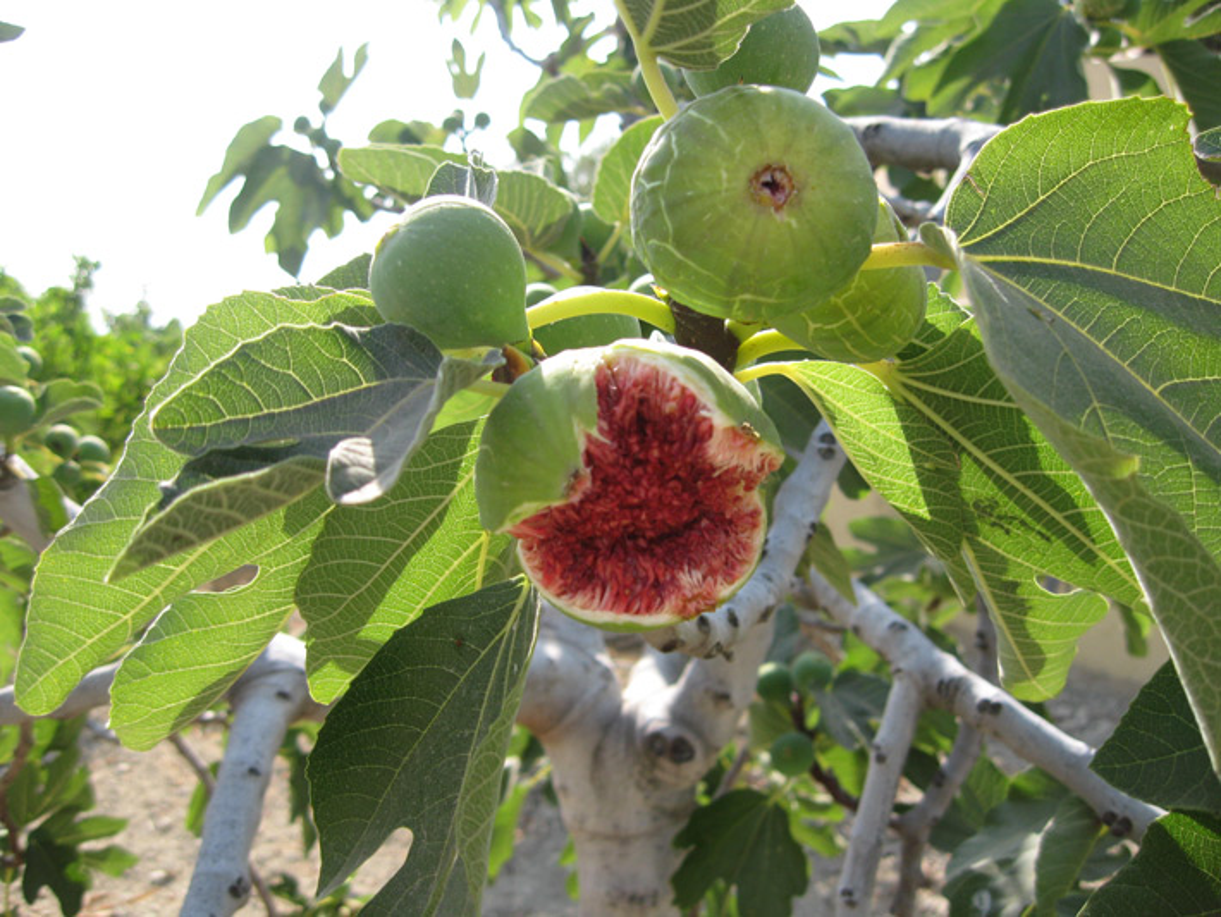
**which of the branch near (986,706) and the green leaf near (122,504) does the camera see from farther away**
branch

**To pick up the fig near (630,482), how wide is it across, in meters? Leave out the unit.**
0.053

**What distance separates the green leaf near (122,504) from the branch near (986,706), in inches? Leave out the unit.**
9.9

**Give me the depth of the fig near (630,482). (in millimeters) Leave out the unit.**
250

